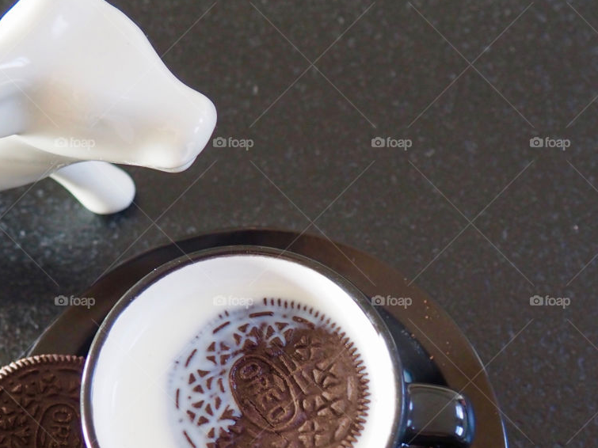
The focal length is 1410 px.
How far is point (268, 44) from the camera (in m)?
0.404
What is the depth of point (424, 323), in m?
0.342
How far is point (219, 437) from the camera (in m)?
0.329
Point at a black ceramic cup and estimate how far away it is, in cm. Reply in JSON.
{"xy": [190, 439], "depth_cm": 33.0}
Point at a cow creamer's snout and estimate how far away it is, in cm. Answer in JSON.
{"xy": [177, 130], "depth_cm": 30.1}
